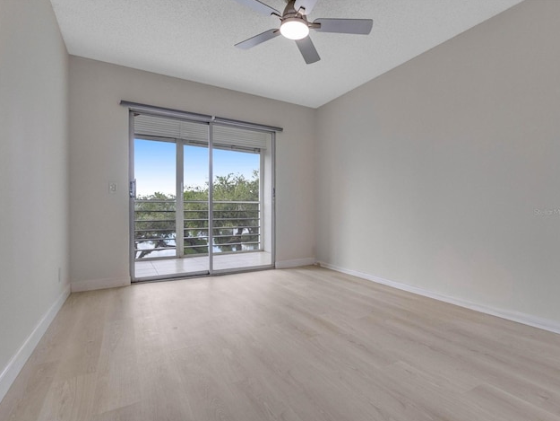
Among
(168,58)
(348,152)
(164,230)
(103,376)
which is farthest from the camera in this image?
(164,230)

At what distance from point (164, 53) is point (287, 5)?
156cm

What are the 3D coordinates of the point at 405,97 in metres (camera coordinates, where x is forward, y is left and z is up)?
(3.20, -1.45, 1.30)

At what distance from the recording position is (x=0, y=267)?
4.45 ft

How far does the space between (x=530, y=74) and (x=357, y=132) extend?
189cm

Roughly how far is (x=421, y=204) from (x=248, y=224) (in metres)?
2.89

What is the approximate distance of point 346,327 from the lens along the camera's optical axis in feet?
7.10

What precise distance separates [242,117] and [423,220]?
9.12ft

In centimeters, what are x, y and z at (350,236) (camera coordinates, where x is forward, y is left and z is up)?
(396, -102, -37)

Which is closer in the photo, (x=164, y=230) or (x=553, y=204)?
(x=553, y=204)

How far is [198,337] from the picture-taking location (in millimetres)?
1983

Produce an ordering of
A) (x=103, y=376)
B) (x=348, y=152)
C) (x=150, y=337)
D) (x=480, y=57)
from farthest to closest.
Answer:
(x=348, y=152)
(x=480, y=57)
(x=150, y=337)
(x=103, y=376)

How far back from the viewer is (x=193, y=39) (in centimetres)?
278

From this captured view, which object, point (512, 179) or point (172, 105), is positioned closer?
point (512, 179)

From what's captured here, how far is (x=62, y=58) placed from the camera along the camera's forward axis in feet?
9.02

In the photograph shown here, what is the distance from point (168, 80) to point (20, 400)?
3427 mm

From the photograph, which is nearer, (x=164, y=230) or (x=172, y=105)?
(x=172, y=105)

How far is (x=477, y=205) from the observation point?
254 centimetres

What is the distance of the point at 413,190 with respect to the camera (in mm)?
3102

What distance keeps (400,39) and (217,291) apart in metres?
3.26

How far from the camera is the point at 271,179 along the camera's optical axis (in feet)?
14.4

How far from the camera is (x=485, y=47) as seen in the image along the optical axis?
8.15ft

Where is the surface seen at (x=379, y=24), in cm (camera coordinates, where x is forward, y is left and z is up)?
(255, -92, 171)
